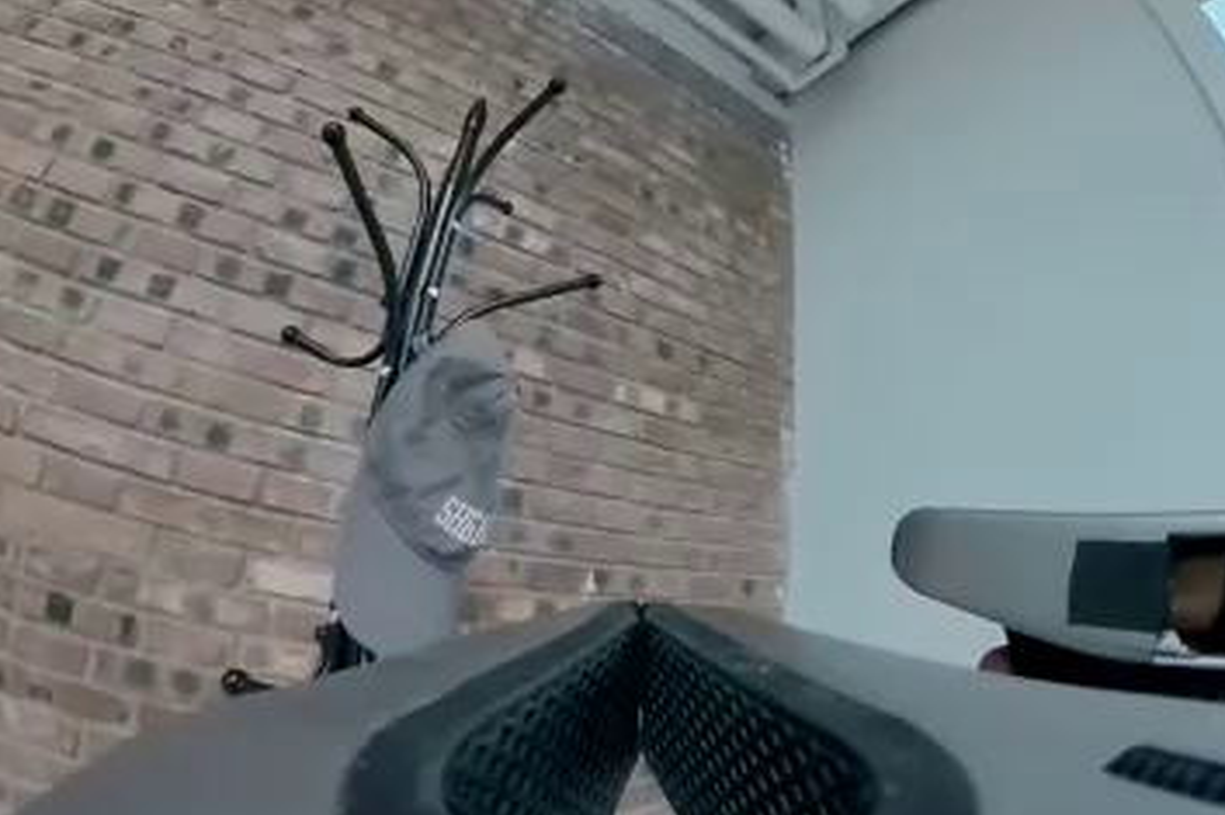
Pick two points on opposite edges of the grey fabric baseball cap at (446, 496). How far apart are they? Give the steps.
Actual span ~ 10.7 cm
Endpoints: (362, 471), (499, 512)
Apparent span = sqrt((499 - 362)**2 + (512 - 471)**2) = 143 px
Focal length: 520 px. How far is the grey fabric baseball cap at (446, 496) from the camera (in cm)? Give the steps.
Distance from the camera = focal length * actual span / apparent span = 520 * 10.7 / 143 = 38.9 cm
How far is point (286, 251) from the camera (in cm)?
71.0
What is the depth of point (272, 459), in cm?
64.1
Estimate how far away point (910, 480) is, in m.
1.013
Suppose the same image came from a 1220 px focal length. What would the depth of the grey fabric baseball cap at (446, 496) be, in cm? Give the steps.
Distance from the camera = focal length * actual span / apparent span = 1220 * 10.7 / 143 = 91.3 cm
